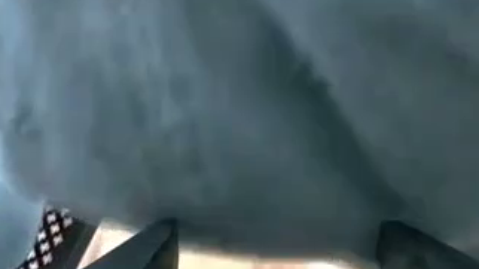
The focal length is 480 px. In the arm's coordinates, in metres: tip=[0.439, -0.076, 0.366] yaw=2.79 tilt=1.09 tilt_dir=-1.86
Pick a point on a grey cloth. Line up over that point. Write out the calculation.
Grey cloth: at (353, 73)
Going straight down, the gripper lands at: (279, 251)
Error right in the picture: about 0.017 m
Error up in the picture: about 0.015 m
Picture right, in the arm's axes = (cos(yaw), sin(yaw)) = (cos(2.79), sin(2.79)) = (-0.939, 0.344)
Picture up, in the arm's axes = (-sin(yaw), cos(yaw)) = (-0.344, -0.939)
Move = error right * picture right + error up * picture up = 0.017 * (-0.939, 0.344) + 0.015 * (-0.344, -0.939) = (-0.021, -0.008) m
New position = tip + move = (0.439, -0.076) + (-0.021, -0.008) = (0.418, -0.084) m
Length of the move = sqrt((-0.021)^2 + (-0.008)^2) = 0.022 m
Lined up before the move (within 0.02 m)? 0.022 >= 0.02, so no
